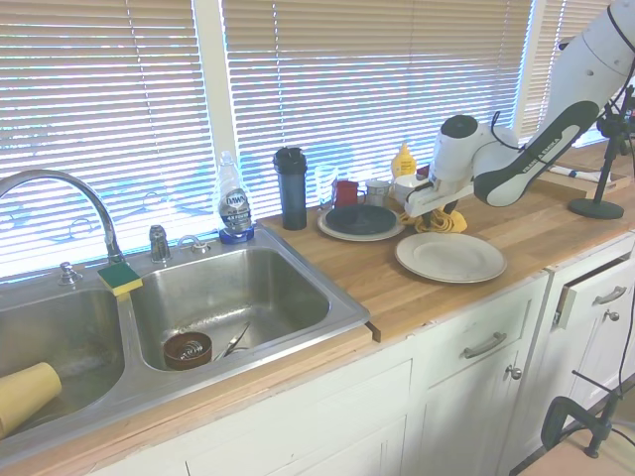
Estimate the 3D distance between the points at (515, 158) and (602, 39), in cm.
21.5
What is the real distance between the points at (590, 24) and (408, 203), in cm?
47.3
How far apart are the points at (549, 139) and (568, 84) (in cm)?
8.8
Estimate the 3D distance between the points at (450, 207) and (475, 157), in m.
0.224
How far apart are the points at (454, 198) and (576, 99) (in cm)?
38.2
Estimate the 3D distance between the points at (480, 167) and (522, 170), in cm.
9.0
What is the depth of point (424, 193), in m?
0.931
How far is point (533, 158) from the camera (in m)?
0.705
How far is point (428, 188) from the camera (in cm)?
93.1
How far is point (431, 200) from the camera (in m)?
0.957
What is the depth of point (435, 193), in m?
0.934
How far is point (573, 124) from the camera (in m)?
0.650
